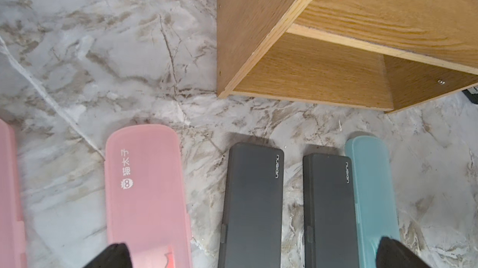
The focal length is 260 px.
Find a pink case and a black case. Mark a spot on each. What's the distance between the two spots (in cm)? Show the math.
Pink case: pixel (148, 219), depth ≈ 25.8 cm
Black case: pixel (249, 257), depth ≈ 28.0 cm
Gap in the image plane ≈ 11.2 cm
Depth gap = 28.0 − 25.8 = 2.2 cm
Total distance = √(gap in the image plane² + depth gap²) = √(11.2² + 2.2²) = 11.4 cm
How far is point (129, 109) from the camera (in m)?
0.294
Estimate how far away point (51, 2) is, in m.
0.290
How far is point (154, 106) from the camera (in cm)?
30.6
